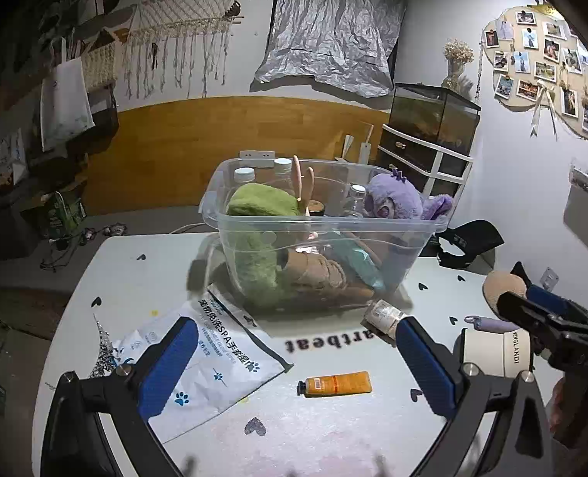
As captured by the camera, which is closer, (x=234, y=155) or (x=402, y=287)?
(x=402, y=287)

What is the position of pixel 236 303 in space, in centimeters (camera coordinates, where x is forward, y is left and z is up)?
(38.0, 9.7, -10.8)

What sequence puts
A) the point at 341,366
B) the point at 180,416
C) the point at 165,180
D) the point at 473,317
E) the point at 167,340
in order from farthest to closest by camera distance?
the point at 165,180
the point at 473,317
the point at 341,366
the point at 180,416
the point at 167,340

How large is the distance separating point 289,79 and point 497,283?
43.00 inches

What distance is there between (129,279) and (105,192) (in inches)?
36.02

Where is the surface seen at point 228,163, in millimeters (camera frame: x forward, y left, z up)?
(439, 130, 149)

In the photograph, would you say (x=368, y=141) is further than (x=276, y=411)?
Yes

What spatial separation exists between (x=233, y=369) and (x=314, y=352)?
0.133 m

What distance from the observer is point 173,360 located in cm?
7.9

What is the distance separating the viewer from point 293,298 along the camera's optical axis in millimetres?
388

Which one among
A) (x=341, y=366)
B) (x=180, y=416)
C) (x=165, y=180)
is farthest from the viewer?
(x=165, y=180)

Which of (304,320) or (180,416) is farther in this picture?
(304,320)

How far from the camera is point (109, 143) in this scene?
840 mm

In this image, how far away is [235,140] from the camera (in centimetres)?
100.7

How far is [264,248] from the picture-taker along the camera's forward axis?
30.8cm

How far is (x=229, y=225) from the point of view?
265 mm

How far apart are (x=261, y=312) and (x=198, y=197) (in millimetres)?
886

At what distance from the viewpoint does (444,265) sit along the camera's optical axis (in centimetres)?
56.6

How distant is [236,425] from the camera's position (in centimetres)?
23.5

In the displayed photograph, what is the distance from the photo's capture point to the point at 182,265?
48.4 centimetres

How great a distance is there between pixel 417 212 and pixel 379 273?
0.125 m

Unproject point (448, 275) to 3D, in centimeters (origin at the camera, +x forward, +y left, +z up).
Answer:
(53.8, -41.9, -9.4)

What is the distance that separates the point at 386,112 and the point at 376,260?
1.023 metres
